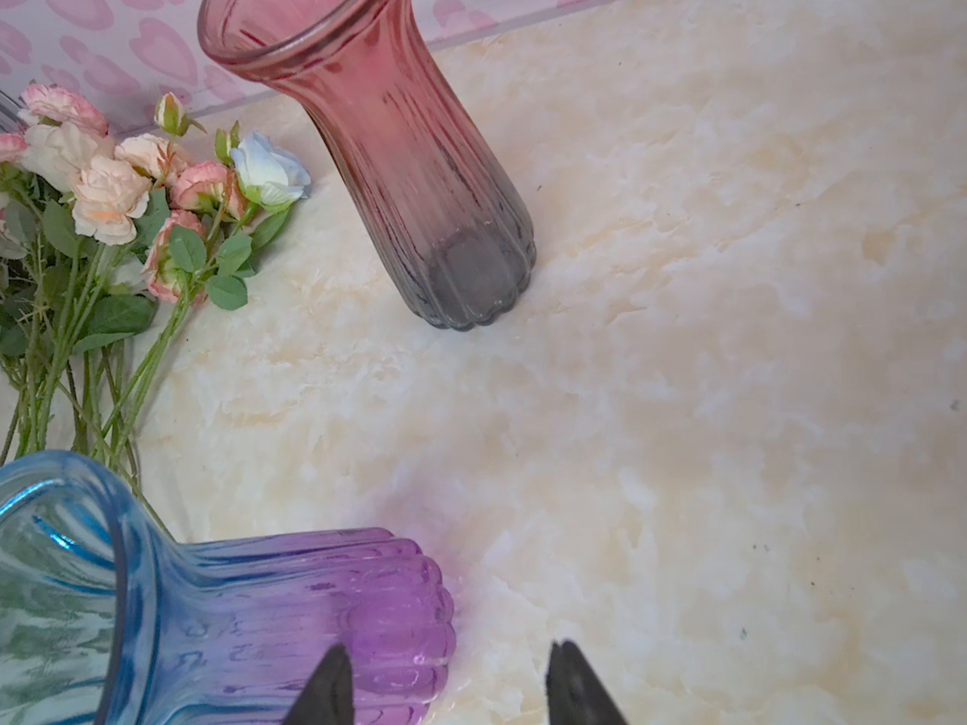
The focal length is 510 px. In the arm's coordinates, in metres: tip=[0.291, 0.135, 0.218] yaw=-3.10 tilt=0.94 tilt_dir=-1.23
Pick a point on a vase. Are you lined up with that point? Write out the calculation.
Vase: pixel (81, 649)
Spot straight below the gripper: (590, 637)
Offset right in the picture: about -0.142 m
Offset up in the picture: about 0.001 m
Picture right, in the arm's axes = (cos(yaw), sin(yaw)) = (cos(-3.10), sin(-3.10)) = (-0.999, -0.042)
Picture up, in the arm's axes = (-sin(yaw), cos(yaw)) = (0.042, -0.999)
Move = offset right * picture right + offset up * picture up = -0.142 * (-0.999, -0.042) + 0.001 * (0.042, -0.999) = (0.142, 0.005) m
Target = tip + move = (0.291, 0.135) + (0.142, 0.005) = (0.433, 0.140) m
Distance to move = sqrt(0.142^2 + 0.005^2) = 0.142 m
Lined up (within 0.02 m)? 0.142 >= 0.02, so no
